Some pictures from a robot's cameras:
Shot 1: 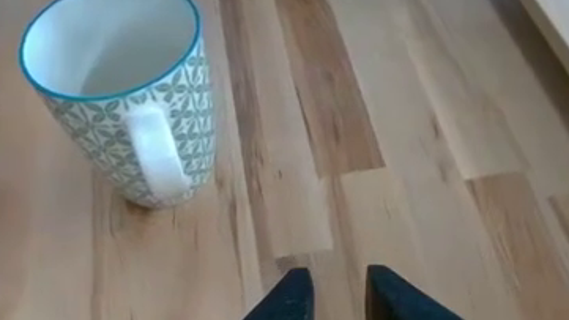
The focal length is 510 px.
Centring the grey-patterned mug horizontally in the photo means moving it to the right.
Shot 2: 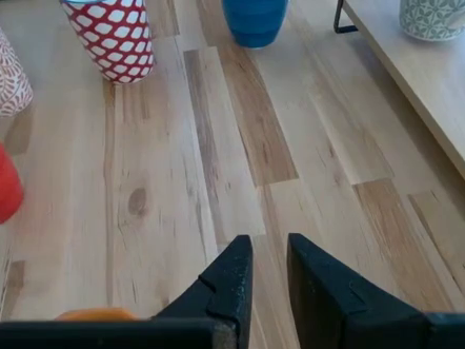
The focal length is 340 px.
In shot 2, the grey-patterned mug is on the right.
